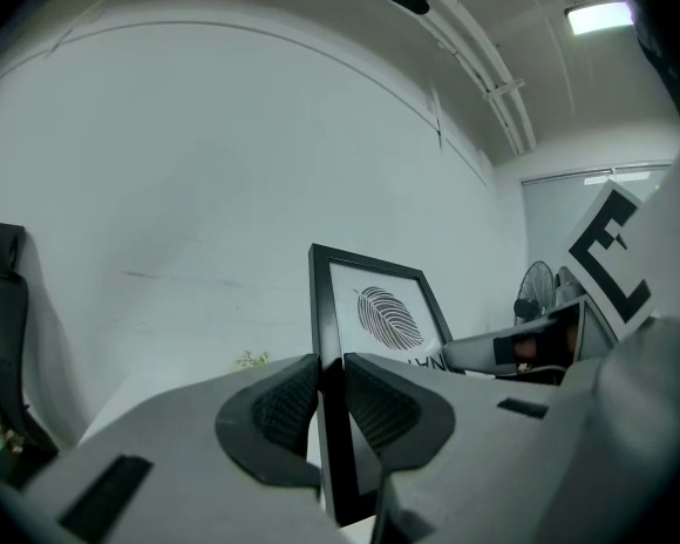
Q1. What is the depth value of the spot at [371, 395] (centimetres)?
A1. approx. 8 cm

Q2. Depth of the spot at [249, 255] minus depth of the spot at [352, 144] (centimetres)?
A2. approx. -15 cm

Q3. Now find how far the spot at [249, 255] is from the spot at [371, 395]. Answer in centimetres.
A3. approx. 47 cm

